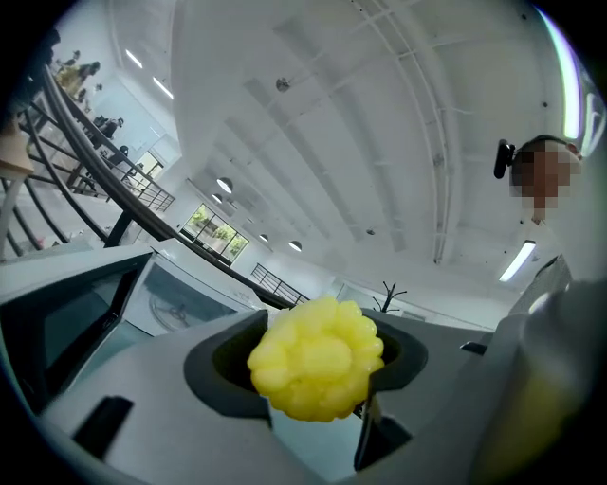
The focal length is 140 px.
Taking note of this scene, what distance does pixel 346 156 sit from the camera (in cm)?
260.6

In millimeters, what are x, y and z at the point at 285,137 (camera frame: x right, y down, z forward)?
(-443, -2388, 2836)

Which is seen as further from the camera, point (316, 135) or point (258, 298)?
point (316, 135)

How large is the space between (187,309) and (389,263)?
4.896 meters

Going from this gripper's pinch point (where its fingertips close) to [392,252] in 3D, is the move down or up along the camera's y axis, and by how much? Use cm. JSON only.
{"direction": "down", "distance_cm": 28.5}

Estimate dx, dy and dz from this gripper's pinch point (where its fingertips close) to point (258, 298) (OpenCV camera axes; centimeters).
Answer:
(-20.9, 19.2, 46.5)

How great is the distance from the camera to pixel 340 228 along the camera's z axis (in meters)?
5.001

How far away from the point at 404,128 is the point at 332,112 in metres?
1.179

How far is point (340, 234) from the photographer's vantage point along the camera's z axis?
5341 mm

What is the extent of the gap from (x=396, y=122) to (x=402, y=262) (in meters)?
3.738

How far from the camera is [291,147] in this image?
10.224 feet

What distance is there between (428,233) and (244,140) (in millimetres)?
5407

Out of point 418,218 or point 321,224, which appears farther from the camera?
point 321,224

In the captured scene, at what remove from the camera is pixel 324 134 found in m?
2.408

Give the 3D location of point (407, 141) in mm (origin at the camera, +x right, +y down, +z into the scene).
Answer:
(1551, -1534, 1639)

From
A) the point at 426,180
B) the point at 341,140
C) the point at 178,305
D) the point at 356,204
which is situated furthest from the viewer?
the point at 356,204

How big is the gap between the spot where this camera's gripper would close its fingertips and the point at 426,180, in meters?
2.968

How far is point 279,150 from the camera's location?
338.4cm

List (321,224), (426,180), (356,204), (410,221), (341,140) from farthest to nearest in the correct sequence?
(321,224), (356,204), (410,221), (341,140), (426,180)

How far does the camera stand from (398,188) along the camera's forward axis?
246.5 cm

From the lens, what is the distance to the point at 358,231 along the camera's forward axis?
4.642 m

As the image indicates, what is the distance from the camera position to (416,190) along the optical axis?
7.270ft

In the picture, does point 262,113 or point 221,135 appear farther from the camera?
point 221,135

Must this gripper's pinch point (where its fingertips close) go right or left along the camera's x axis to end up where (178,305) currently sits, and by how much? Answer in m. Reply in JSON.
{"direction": "left", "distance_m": 0.503}

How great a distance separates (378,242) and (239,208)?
6.160 metres

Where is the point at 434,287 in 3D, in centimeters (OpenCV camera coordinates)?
(349.2, 123.2, 299.3)

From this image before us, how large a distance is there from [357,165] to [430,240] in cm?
255.2
